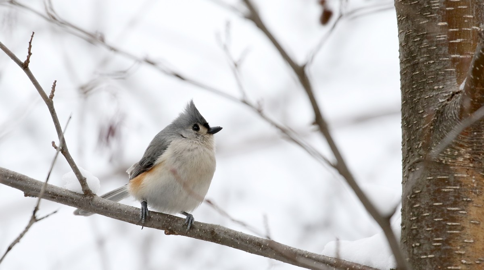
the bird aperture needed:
59 mm.
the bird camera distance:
511 mm.
